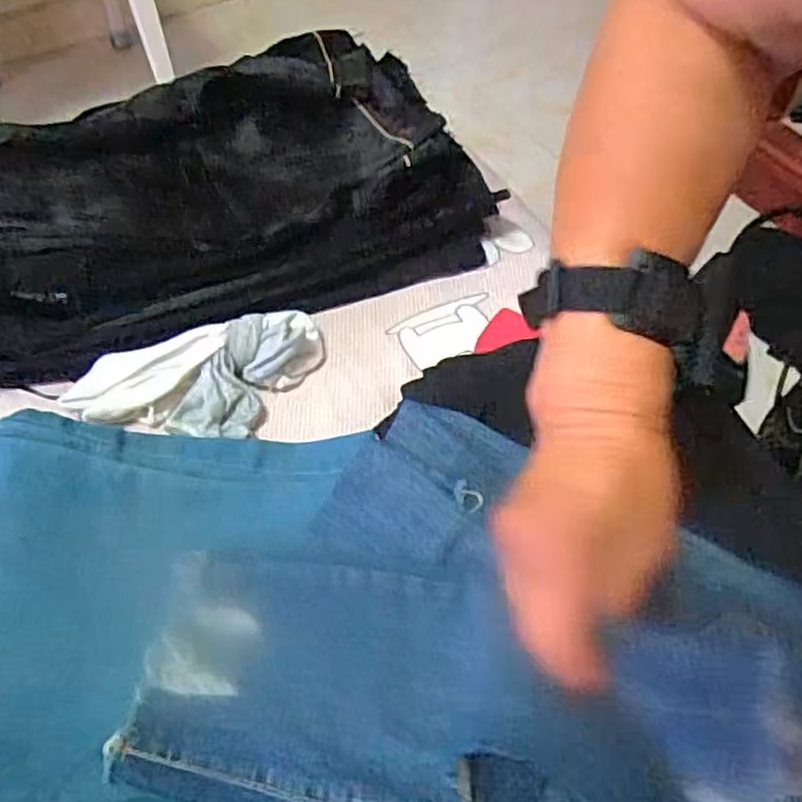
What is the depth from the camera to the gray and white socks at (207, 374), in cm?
54.2
